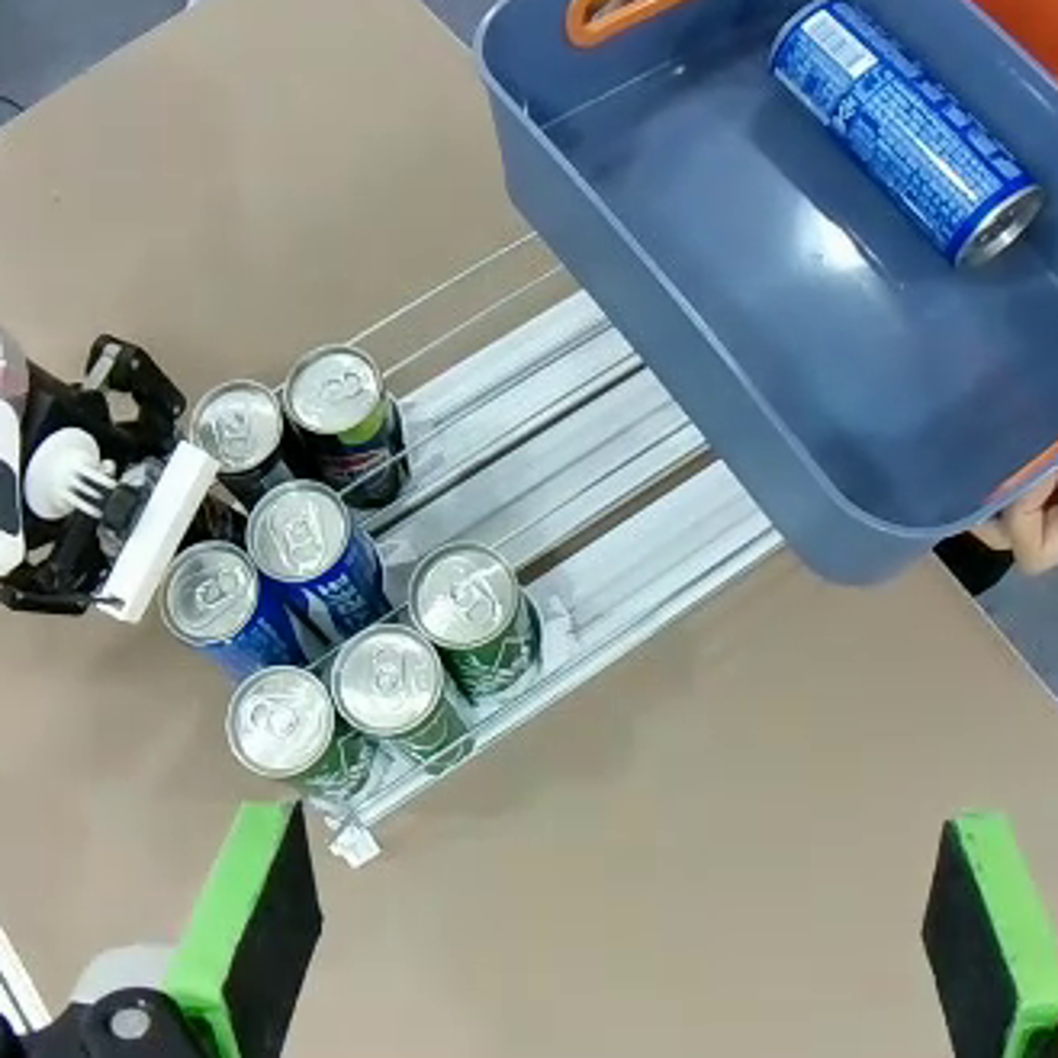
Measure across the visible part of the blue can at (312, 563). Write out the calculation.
True span ≈ 4.6 cm
Edges: (283, 586), (360, 528)
Span in pixels = √((360 − 283)² + (586 − 528)²) = 96 px
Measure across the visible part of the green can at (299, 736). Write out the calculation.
True span ≈ 4.8 cm
Edges: (278, 779), (324, 687)
Span in pixels = √((324 − 278)² + (779 − 687)²) = 103 px
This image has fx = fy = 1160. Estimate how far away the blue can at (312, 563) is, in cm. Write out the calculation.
Distance = focal length × true span ÷ span in pixels = 1160 × 4.6 ÷ 96 = 55.6 cm
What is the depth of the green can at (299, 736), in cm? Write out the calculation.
Distance = focal length × true span ÷ span in pixels = 1160 × 4.8 ÷ 103 = 54.1 cm
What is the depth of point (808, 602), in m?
0.672
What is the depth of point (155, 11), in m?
1.989
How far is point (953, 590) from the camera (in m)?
0.672
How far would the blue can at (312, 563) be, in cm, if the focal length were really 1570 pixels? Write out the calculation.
Distance = focal length × true span ÷ span in pixels = 1570 × 4.6 ÷ 96 = 75.2 cm
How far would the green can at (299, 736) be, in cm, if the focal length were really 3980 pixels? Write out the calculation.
Distance = focal length × true span ÷ span in pixels = 3980 × 4.8 ÷ 103 = 185.5 cm
